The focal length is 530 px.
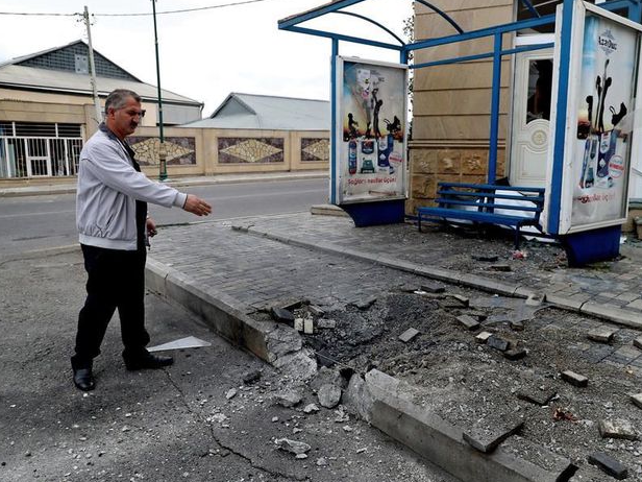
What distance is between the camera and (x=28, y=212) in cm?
1368

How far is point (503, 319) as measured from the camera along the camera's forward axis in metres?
4.31

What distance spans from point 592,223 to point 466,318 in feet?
8.09

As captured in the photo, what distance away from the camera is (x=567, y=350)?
3.72m

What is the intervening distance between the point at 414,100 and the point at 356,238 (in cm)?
311

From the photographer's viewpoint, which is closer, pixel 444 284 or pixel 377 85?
pixel 444 284

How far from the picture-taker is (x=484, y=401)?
9.97 feet

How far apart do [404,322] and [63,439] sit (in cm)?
257

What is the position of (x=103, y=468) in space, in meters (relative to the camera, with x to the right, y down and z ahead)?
(-1.16, 1.22, 2.85)

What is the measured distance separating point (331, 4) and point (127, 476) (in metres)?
6.50

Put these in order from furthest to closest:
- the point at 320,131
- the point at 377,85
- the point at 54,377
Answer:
the point at 320,131 → the point at 377,85 → the point at 54,377

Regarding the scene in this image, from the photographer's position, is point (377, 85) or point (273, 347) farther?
point (377, 85)

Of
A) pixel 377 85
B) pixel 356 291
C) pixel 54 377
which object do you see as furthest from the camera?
pixel 377 85

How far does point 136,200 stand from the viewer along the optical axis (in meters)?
3.94

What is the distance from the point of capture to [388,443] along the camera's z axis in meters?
3.05

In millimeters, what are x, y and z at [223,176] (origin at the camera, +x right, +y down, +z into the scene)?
(-5195, -3418, 28350)

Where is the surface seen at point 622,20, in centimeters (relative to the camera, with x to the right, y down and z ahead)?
(315, -230, 550)

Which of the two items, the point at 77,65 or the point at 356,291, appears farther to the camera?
the point at 77,65

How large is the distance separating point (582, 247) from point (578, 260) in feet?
0.46

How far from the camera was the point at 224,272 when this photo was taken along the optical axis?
6.03 metres

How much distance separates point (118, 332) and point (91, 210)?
153 centimetres

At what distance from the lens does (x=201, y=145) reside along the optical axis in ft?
93.1

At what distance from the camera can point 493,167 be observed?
8.22m
